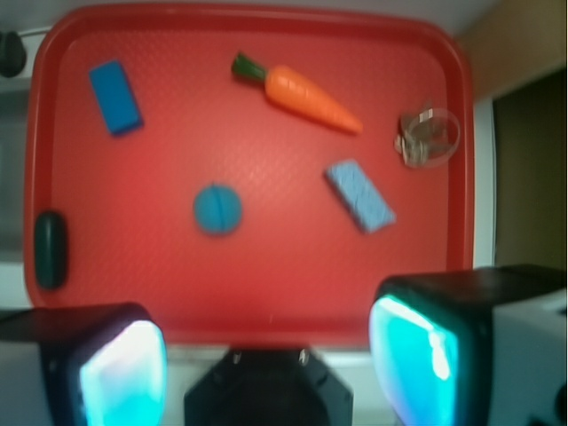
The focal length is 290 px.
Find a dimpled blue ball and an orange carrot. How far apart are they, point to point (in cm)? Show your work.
Dimpled blue ball: at (217, 209), depth ~ 23.1 cm
Orange carrot: at (288, 89), depth ~ 24.9 cm
Difference in the image plane ~ 11.8 cm
Depth difference = 24.9 - 23.1 = 1.8 cm
Straight-line distance = sqrt(difference in the image plane**2 + depth difference**2) = sqrt(11.8**2 + 1.8**2) = 11.9 cm
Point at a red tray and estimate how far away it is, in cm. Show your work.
Position in the image: (295, 279)
Edge pixels: (26, 167), (472, 185)
Size in pixels = sqrt((472 - 26)**2 + (185 - 167)**2) = 446 px
True size ~ 40.5 cm
Depth = focal length * true size / size in pixels = 290 * 40.5 / 446 = 26.3 cm
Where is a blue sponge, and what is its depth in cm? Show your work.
Position in the image: (358, 191)
Edge pixels: (337, 163), (382, 227)
Size in pixels = sqrt((382 - 337)**2 + (227 - 163)**2) = 78 px
True size ~ 6.8 cm
Depth = focal length * true size / size in pixels = 290 * 6.8 / 78 = 25.3 cm
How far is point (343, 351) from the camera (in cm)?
27.0
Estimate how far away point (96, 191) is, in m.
0.253
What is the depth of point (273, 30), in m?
0.264
